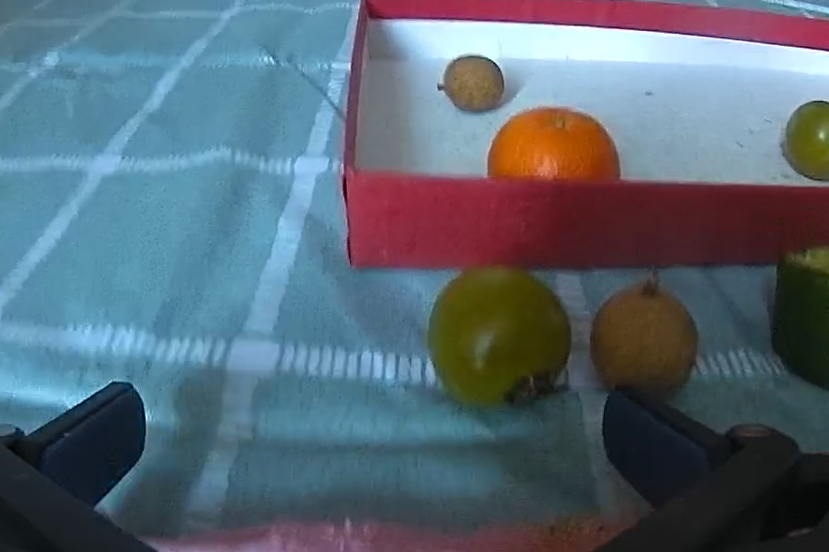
With axes x right, y down, z forward, give the vector in inches that goes from the camera to the small brown longan.
(2.6, 1.1, 6.3)
